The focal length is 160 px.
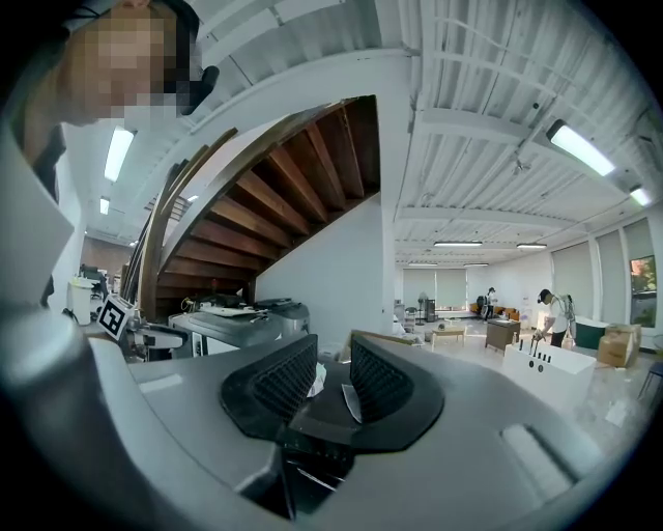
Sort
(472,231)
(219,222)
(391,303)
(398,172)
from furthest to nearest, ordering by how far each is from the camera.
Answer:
(472,231) > (391,303) > (398,172) > (219,222)

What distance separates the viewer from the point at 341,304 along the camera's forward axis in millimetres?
1758

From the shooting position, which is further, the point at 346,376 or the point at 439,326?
the point at 439,326

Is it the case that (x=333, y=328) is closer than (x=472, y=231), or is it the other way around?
(x=333, y=328)

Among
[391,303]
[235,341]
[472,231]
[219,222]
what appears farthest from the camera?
[472,231]

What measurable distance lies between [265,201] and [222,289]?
58.24 inches

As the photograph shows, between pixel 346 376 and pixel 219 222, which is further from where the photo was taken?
pixel 219 222

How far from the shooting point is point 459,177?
56.16 inches

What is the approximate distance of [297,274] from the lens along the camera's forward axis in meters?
1.930

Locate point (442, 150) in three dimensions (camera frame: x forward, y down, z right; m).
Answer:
(1.140, -1.046, 1.069)

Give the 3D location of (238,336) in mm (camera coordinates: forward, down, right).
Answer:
(680, 394, -476)

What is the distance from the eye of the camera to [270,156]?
82.8 centimetres

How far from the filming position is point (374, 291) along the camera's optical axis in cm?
171.2

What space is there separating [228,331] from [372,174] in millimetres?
1872

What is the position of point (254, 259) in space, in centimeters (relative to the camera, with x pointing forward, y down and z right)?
(188.1, 0.8, -99.7)

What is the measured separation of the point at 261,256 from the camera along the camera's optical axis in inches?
72.65

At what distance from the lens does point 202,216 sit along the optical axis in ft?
2.848

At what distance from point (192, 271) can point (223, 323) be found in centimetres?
100.8

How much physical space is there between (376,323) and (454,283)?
4161mm

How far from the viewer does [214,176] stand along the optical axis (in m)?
0.870

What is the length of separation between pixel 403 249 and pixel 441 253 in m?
1.153

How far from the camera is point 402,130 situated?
2.731 feet

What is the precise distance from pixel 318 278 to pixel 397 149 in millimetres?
1524
